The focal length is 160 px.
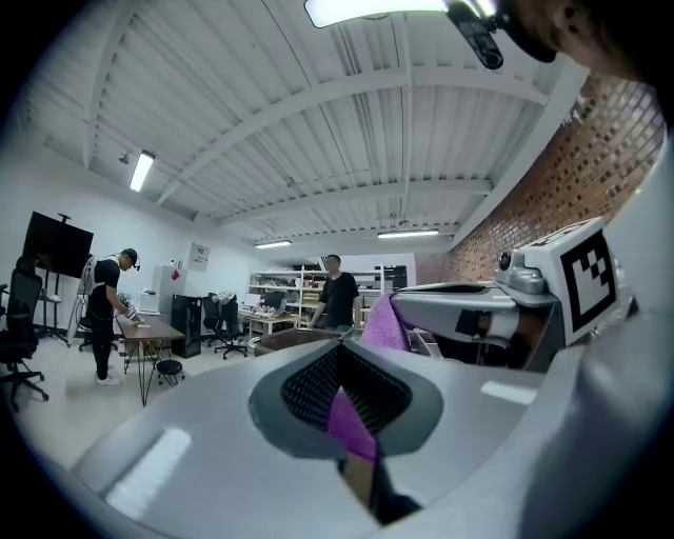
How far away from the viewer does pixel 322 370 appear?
0.269 ft

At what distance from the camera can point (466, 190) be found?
222.4cm

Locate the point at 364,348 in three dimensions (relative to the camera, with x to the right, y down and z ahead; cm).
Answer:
(1.6, 5.4, 8.9)

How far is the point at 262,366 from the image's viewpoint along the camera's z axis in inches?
2.63

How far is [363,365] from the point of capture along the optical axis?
0.079 m

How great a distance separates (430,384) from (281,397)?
63mm

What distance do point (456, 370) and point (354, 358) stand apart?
2.21 inches

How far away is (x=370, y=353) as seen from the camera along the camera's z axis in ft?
0.275

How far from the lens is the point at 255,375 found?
0.060m

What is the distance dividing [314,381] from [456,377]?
7.2 cm

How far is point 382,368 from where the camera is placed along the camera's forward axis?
0.068 m

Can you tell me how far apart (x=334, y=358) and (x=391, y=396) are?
0.140ft

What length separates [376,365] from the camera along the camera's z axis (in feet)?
0.234

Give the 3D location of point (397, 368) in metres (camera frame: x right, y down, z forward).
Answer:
(0.029, 0.053, 0.067)

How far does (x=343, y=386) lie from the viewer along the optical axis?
9.7 cm

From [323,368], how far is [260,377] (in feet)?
0.124

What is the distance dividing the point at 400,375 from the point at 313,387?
4.8 cm

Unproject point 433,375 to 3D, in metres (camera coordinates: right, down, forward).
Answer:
(0.045, 0.054, 0.059)
